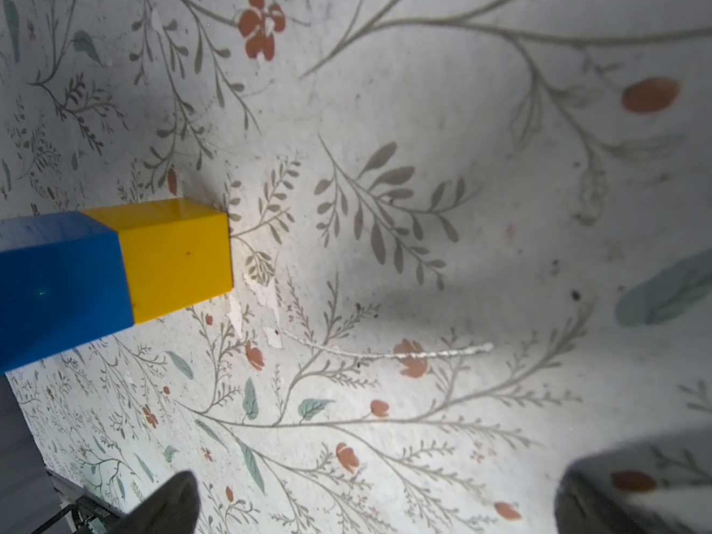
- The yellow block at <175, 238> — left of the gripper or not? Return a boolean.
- true
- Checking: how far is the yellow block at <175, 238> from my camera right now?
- 13 cm
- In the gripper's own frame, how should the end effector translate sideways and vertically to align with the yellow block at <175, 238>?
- left: 8 cm; up: 4 cm
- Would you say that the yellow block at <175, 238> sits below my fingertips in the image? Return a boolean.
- false
